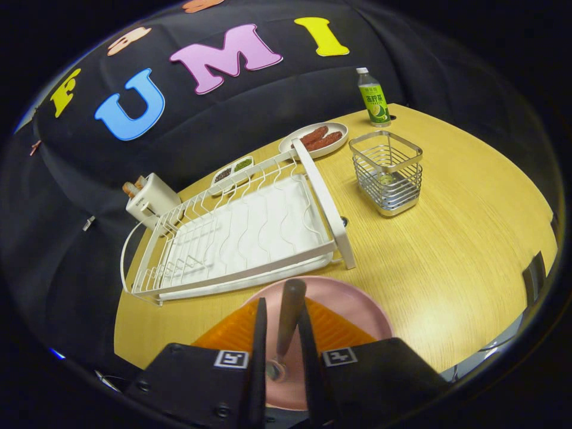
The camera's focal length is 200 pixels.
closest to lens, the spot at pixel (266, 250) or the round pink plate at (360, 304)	round pink plate at (360, 304)
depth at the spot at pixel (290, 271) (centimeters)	24.9
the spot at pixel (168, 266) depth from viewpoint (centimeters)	40.0
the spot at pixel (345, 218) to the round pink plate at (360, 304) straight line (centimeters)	15.1
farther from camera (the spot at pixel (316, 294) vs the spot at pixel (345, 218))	spot at pixel (345, 218)
